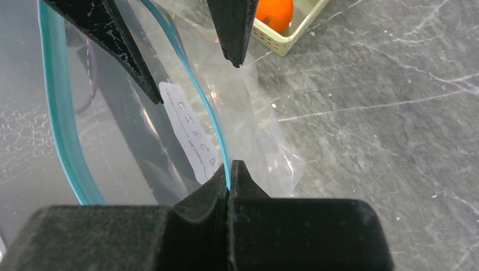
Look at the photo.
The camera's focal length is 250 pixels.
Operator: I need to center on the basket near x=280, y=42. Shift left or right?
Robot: Right
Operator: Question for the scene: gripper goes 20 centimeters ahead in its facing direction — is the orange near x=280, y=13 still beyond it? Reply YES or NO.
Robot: YES
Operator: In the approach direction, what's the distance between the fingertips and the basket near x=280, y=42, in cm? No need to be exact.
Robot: 24 centimeters
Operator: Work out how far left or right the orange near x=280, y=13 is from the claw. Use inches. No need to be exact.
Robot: Right by 2 inches
